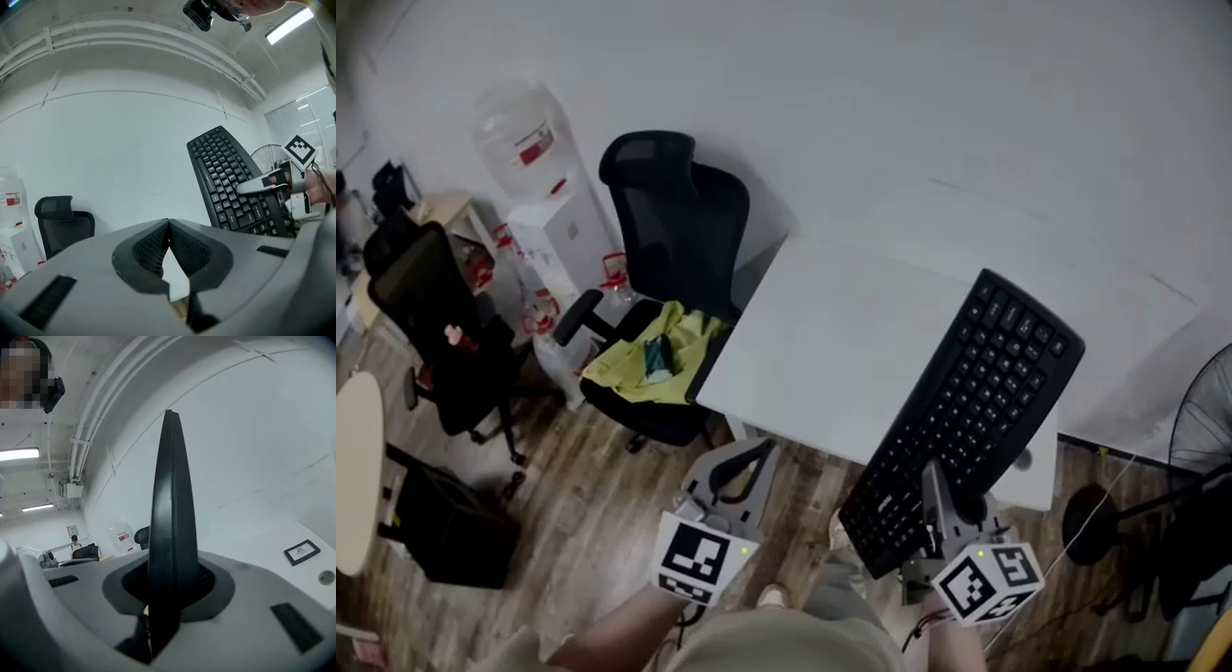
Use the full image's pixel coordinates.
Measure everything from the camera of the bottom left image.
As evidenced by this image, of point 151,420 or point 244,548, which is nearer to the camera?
point 244,548

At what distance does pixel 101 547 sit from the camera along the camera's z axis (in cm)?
303.0

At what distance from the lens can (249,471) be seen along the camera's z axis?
0.51 m

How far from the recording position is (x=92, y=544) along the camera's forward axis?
317.2cm

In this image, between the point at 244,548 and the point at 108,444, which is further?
the point at 108,444

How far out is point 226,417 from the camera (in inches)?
19.19

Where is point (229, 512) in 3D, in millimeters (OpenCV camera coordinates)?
(432, 60, 630)

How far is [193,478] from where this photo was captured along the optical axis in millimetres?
736

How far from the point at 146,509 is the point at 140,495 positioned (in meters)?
0.17

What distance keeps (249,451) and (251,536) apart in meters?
0.57

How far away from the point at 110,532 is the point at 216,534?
1.33 m

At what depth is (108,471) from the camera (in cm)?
154.0

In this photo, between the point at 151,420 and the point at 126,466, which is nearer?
the point at 151,420

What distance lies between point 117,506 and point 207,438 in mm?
1569

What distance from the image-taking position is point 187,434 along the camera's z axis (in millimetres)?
681

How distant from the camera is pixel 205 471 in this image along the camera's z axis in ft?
2.21

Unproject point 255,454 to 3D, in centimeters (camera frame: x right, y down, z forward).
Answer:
(55.0, -30.9, 45.5)
